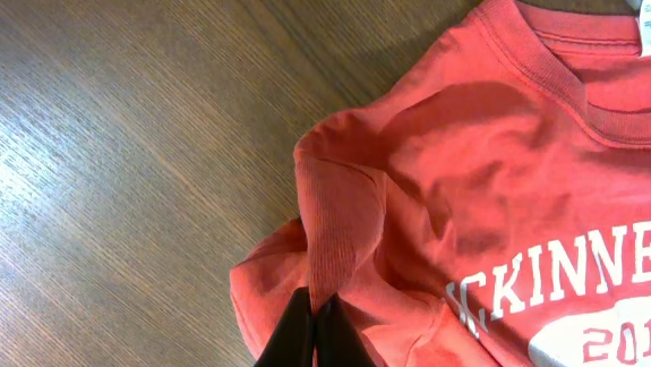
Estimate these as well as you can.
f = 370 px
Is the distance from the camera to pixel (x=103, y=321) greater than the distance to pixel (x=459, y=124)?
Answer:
yes
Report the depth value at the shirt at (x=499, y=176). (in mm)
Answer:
229 mm
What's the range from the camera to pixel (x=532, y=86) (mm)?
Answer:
222 mm
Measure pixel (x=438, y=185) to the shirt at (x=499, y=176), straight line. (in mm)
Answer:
39 mm
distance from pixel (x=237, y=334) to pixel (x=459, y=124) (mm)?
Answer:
202 mm
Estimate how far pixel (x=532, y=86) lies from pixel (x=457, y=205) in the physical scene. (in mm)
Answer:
84 mm
